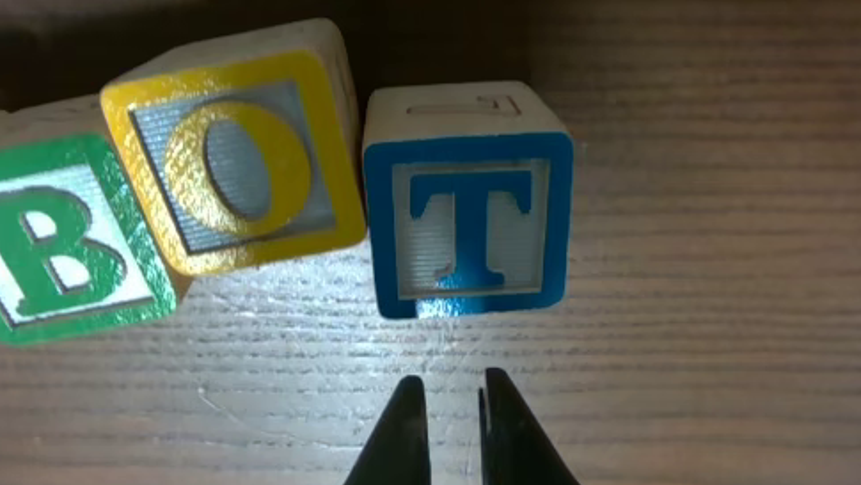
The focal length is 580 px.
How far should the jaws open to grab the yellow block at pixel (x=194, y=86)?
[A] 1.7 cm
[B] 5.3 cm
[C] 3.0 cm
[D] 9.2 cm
[C] 3.0 cm
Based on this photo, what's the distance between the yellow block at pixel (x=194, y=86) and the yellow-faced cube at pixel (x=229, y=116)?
0.6 cm
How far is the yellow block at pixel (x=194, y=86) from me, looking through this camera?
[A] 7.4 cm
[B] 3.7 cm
[A] 7.4 cm
